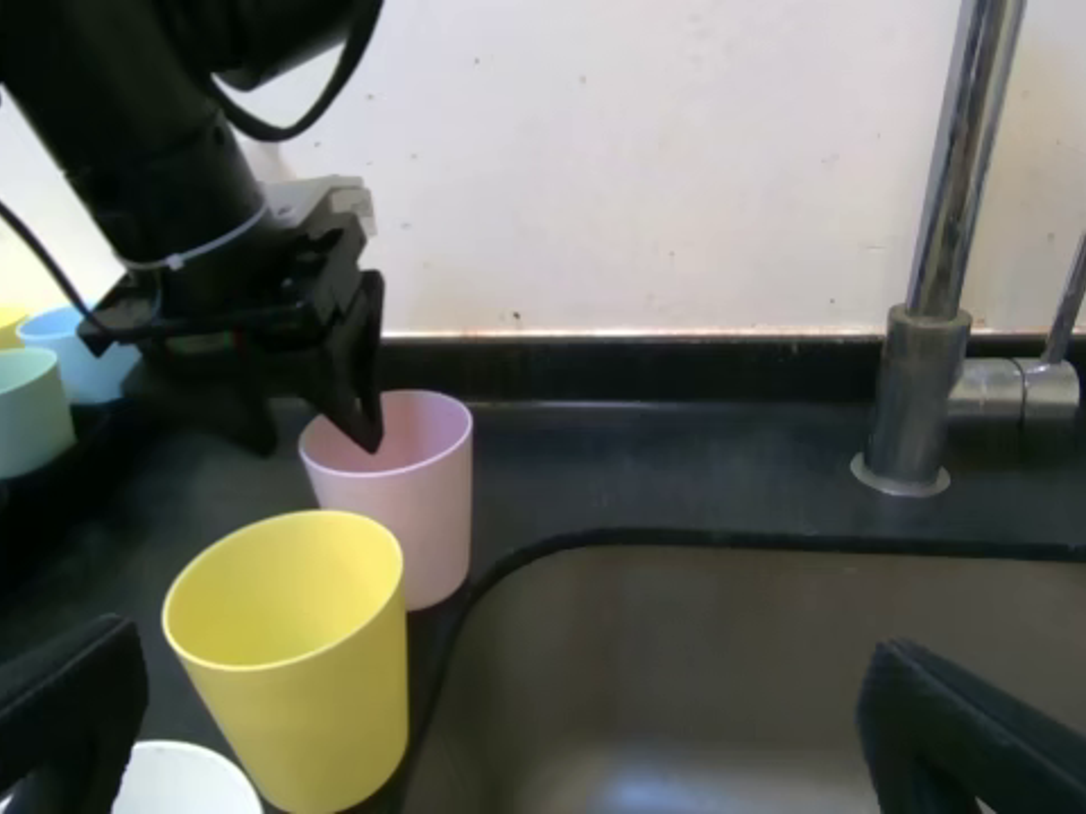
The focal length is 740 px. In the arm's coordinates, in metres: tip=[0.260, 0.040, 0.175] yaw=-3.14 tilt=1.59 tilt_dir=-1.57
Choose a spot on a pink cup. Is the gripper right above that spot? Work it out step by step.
Pink cup: at (401, 503)
Going straight down, the gripper lands: below the image
Error right in the image ≈ -0.057 m
Error up in the image ≈ 0.174 m
Image right, in the arm's axes = (cos(yaw), sin(yaw)) = (cos(-3.14), sin(-3.14)) = (-1.000, -0.002)
Image up, in the arm's axes = (-sin(yaw), cos(yaw)) = (0.002, -1.000)
Move = error right * image right + error up * image up = -0.057 * (-1.000, -0.002) + 0.174 * (0.002, -1.000) = (0.057, -0.174) m
Target = tip + move = (0.260, 0.040) + (0.057, -0.174) = (0.317, -0.134) m
Length of the move = sqrt(0.057^2 + (-0.174)^2) = 0.183 m
Lined up (within 0.02 m)? 0.183 >= 0.02, so no
